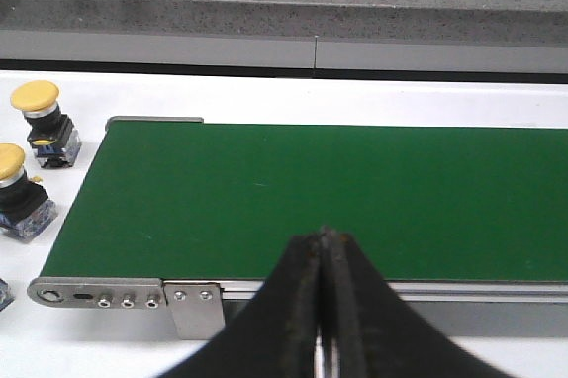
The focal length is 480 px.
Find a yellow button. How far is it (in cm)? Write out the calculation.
Location: (36, 95)
Edges: (11, 95), (57, 95)
Size in the image = 57 - 11 = 46 px
Physical size ≈ 3.8 cm
Distance = focal length · physical size / size in the image = 480 · 3.8 / 46 = 39.7 cm
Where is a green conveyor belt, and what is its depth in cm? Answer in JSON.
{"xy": [181, 201], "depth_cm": 34.4}
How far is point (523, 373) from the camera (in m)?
0.333
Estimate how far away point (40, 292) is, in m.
0.296
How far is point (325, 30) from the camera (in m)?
0.531
